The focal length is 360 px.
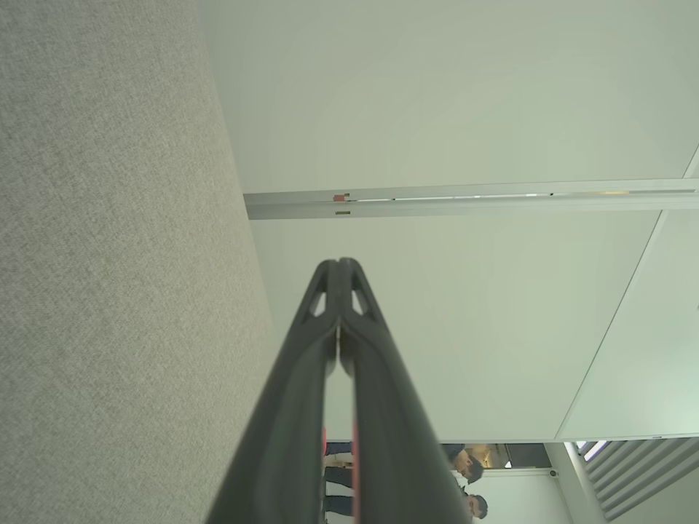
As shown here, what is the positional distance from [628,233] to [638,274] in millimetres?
121

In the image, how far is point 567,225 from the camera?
2.597 feet

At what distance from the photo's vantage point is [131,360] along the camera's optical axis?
0.722 ft

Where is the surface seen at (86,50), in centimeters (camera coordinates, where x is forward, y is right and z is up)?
(17.7, -14.5, 11.7)

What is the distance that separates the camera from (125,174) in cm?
21.2

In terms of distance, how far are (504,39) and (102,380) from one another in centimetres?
72.5

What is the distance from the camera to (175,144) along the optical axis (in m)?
0.273

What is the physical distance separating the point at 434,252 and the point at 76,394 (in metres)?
0.779

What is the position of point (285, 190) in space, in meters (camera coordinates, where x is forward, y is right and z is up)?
(0.790, -0.144, 0.163)

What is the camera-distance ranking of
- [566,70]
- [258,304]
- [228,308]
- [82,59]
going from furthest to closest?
1. [566,70]
2. [258,304]
3. [228,308]
4. [82,59]

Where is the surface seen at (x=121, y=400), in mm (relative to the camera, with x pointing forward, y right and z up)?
(213, -142, -87)

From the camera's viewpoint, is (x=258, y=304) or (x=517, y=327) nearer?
(x=258, y=304)

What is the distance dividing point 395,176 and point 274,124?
274 millimetres

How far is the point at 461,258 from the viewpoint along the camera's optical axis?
34.27 inches

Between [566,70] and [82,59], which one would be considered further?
[566,70]

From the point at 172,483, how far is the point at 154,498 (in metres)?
0.023

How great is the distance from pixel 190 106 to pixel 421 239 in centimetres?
63.7

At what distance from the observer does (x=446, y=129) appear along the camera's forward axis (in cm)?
69.6

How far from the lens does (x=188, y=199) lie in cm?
29.4

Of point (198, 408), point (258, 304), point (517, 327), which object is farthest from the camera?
point (517, 327)

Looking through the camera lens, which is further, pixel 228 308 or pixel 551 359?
pixel 551 359

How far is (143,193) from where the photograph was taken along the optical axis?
22.9 centimetres

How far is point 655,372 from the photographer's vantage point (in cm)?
103.2
